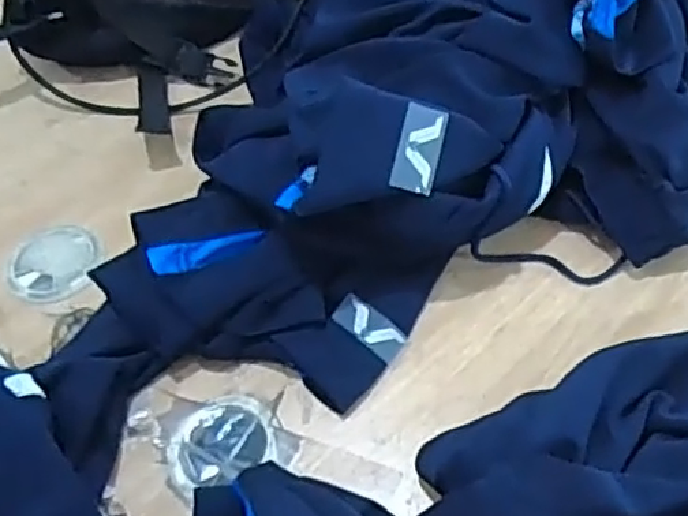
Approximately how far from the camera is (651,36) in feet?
1.841

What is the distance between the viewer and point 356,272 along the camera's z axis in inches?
21.97

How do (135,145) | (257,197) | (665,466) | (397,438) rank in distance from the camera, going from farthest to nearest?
1. (135,145)
2. (257,197)
3. (397,438)
4. (665,466)

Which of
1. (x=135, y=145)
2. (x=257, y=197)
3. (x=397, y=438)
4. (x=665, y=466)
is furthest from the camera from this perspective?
(x=135, y=145)

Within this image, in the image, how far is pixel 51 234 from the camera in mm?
617

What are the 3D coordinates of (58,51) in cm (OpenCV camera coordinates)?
(-23.0, -17.1, 69.4)

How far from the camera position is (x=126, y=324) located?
21.63 inches

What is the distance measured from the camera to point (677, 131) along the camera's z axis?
1.781ft

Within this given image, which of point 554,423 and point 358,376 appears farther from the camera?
point 358,376

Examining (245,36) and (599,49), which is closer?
(599,49)

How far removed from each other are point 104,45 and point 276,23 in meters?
0.142

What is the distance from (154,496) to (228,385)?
0.255 feet

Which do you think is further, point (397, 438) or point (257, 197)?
point (257, 197)

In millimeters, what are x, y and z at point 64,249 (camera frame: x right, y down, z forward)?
(-196, -8, 613)

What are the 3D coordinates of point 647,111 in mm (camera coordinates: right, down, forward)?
(219, -106, 548)

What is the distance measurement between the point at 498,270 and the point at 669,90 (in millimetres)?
182

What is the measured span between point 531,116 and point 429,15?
4.13 inches

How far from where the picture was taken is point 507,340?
53.9 cm

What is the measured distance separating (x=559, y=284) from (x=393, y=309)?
0.119 meters

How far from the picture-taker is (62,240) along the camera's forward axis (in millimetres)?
615

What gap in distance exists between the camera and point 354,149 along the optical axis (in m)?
0.496

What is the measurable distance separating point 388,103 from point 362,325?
0.495ft

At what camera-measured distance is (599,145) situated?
1.845 feet
